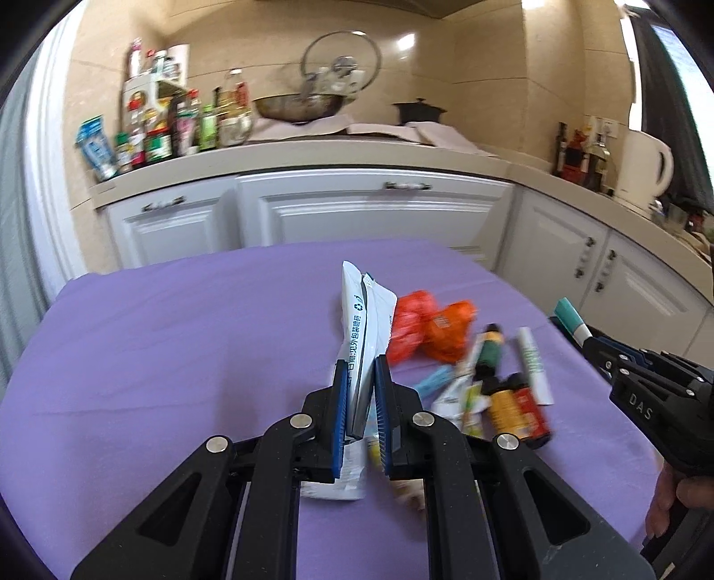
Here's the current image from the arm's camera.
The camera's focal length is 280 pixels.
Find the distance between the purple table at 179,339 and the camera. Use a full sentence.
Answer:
The camera sees the purple table at 179,339 at a depth of 24.7 cm.
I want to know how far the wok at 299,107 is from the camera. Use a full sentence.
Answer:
The camera sees the wok at 299,107 at a depth of 63.2 cm.
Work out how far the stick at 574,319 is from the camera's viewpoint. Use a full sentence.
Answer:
The depth of the stick at 574,319 is 17.6 cm.
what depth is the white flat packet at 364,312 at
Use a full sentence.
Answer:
The depth of the white flat packet at 364,312 is 13.2 cm.
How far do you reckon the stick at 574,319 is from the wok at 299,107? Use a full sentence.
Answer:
The wok at 299,107 lies at a distance from the stick at 574,319 of about 80.9 cm.
